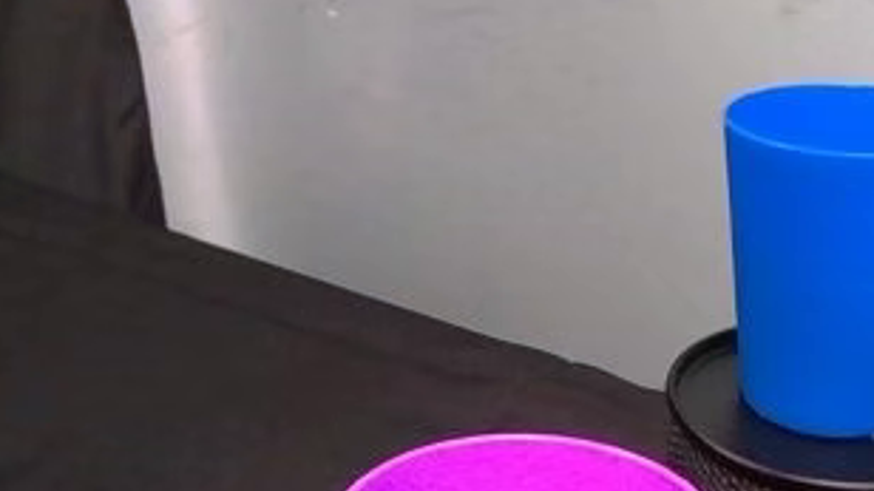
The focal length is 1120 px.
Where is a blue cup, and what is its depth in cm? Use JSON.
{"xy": [844, 174], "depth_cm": 25.9}
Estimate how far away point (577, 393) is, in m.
0.485
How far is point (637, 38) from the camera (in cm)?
77.4
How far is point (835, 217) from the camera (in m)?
0.264
